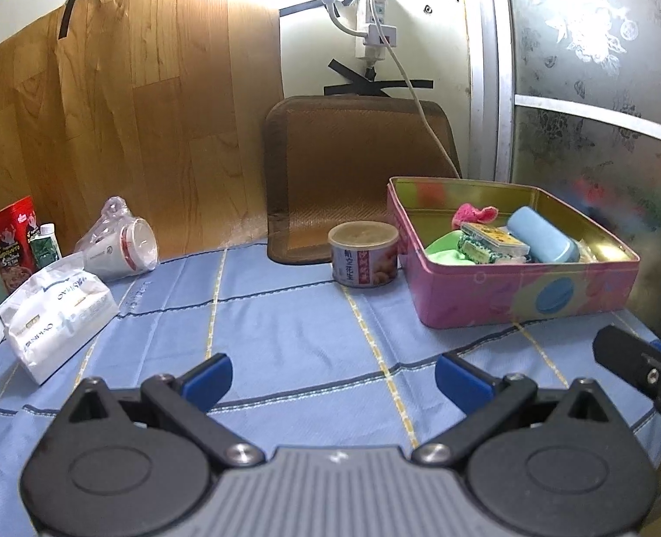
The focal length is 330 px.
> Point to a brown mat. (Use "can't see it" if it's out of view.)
[357, 164]
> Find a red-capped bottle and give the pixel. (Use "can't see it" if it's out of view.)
can't see it
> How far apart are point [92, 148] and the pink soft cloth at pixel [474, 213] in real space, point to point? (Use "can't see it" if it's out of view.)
About 64.6 cm
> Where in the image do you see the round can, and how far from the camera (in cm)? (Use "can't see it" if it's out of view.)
[364, 256], 36.0 cm
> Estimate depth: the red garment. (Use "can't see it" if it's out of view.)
can't see it
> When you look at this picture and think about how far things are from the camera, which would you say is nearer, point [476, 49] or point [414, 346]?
Point [414, 346]
